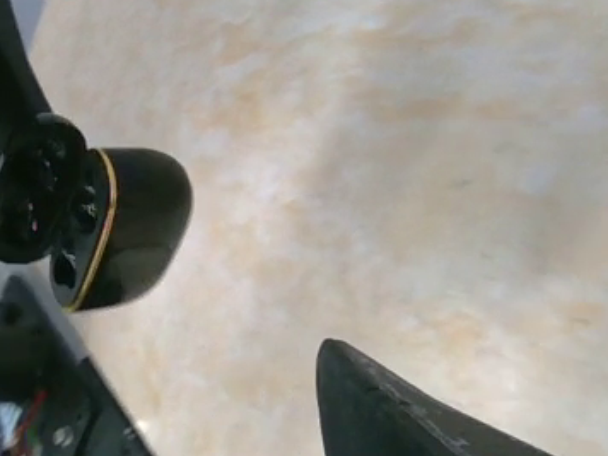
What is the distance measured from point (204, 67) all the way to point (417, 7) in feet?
0.53

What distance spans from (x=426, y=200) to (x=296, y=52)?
127 mm

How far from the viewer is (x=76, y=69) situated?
61.0cm

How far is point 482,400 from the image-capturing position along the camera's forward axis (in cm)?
30.2

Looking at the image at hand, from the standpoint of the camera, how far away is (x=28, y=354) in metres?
0.54

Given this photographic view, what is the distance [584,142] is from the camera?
29.2cm

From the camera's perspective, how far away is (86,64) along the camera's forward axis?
59.8 centimetres

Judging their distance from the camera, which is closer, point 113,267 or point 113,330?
point 113,267

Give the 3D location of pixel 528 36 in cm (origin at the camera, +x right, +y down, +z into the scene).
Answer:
(8.5, -7.5, 31.6)

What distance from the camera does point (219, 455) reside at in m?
0.40

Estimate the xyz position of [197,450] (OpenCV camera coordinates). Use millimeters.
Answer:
(-62, 128, 418)

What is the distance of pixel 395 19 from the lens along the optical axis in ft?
1.20

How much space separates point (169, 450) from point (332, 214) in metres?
0.18

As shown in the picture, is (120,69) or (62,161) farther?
(120,69)

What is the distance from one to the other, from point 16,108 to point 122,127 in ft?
1.11

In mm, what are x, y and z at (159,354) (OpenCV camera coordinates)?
(-92, 80, 459)

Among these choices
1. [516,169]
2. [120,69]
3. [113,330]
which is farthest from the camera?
[120,69]

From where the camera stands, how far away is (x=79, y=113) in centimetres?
59.5

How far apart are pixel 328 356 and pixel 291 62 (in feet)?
0.96

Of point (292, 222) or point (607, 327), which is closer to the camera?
point (607, 327)

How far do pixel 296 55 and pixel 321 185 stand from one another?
7.9cm

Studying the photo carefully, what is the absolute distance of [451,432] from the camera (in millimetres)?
101

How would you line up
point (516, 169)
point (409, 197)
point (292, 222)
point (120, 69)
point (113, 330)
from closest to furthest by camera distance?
point (516, 169)
point (409, 197)
point (292, 222)
point (113, 330)
point (120, 69)
